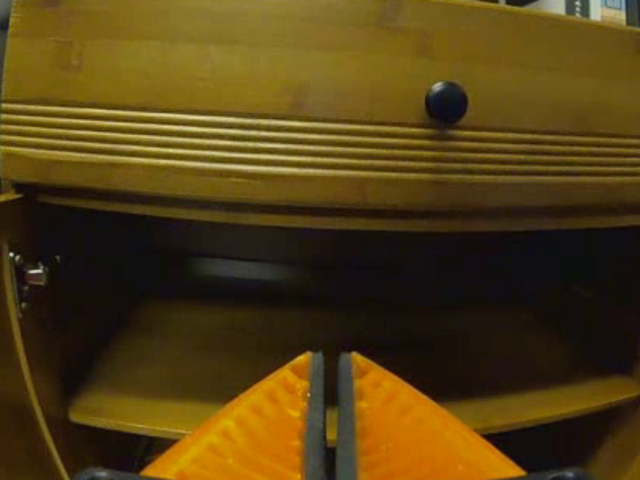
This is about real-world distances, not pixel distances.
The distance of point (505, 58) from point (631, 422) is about 42 cm.
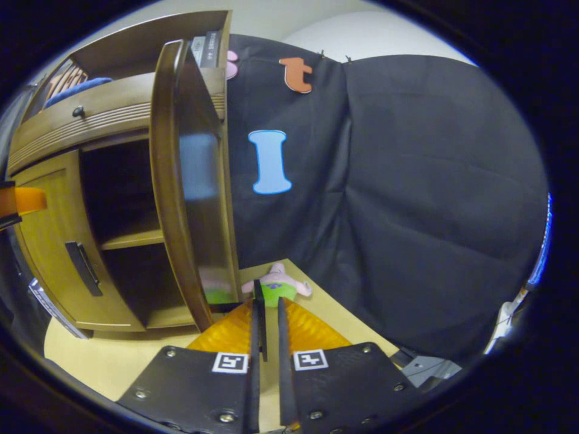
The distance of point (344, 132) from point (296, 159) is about 29 cm.
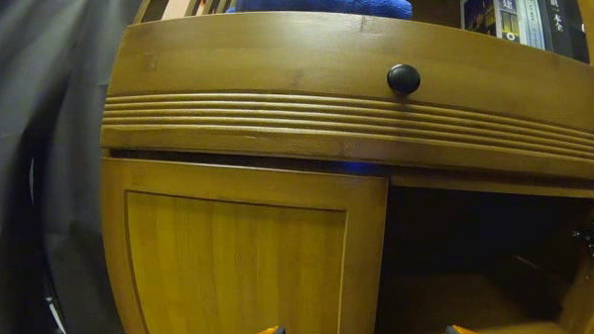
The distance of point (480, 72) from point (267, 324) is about 31 cm.
